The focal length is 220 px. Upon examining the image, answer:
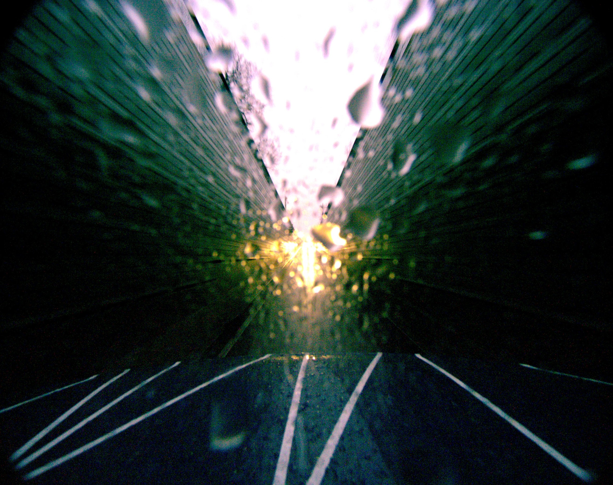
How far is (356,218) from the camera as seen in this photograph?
33.5ft

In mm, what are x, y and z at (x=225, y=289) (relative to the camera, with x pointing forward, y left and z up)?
(6660, 2533, -1388)

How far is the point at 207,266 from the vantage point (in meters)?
5.40

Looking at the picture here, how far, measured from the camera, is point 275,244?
16.8 metres

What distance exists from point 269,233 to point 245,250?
5.50 meters

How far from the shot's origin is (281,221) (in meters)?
20.6

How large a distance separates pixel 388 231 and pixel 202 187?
5.05 meters

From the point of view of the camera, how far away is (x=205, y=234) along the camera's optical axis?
538 cm

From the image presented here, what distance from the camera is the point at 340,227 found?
15201 mm

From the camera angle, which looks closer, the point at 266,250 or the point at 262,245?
the point at 262,245

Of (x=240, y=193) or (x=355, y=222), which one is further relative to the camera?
(x=355, y=222)

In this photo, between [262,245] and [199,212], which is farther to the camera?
[262,245]

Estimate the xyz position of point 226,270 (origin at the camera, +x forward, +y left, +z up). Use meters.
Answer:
(6.79, 2.56, -0.79)

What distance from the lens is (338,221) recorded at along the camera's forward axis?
16.4 m

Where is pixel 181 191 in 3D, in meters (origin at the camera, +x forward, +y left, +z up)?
(4.35, 2.55, 1.08)

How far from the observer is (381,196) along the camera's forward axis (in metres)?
6.76

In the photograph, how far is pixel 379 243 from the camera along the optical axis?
275 inches

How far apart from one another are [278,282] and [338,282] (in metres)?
2.50

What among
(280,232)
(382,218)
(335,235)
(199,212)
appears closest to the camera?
(199,212)

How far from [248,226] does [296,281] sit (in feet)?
10.2

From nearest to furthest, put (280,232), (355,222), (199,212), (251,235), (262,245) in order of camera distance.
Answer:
(199,212), (251,235), (355,222), (262,245), (280,232)

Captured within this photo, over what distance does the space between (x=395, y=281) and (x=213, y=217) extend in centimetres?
514

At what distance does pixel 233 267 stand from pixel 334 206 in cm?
1266
